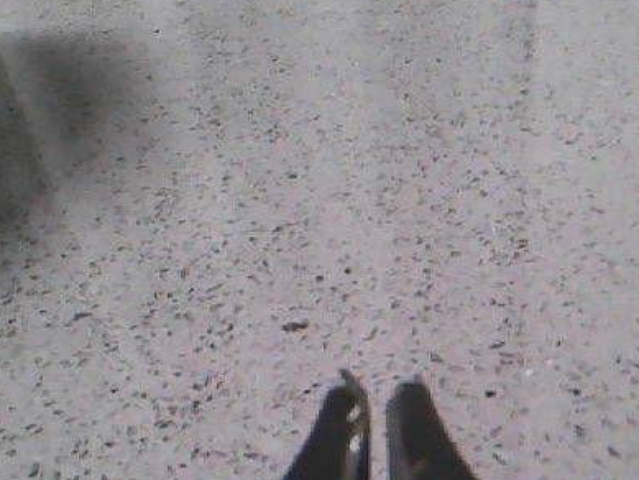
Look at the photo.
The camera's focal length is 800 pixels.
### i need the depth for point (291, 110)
around 27.6 centimeters

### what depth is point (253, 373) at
around 18.2 centimeters

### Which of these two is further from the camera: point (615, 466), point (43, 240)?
point (43, 240)

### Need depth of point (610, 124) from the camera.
around 24.5 centimeters

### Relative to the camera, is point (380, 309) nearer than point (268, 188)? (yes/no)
yes

